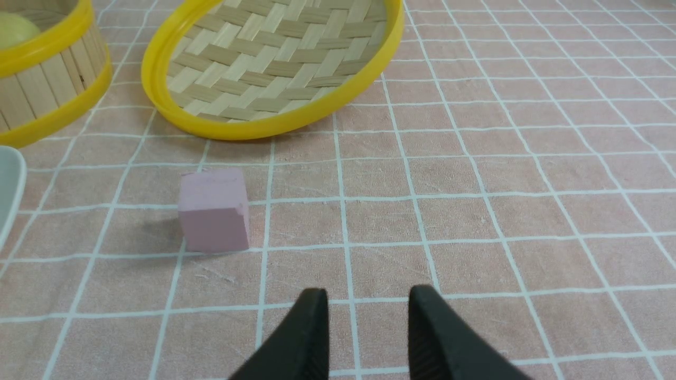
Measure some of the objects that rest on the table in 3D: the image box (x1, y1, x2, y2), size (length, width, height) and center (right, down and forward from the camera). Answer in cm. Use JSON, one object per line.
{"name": "pink cube", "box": [178, 168, 249, 253], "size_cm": [3.6, 3.2, 3.5], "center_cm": [-7.0, 1.4, 28.2]}

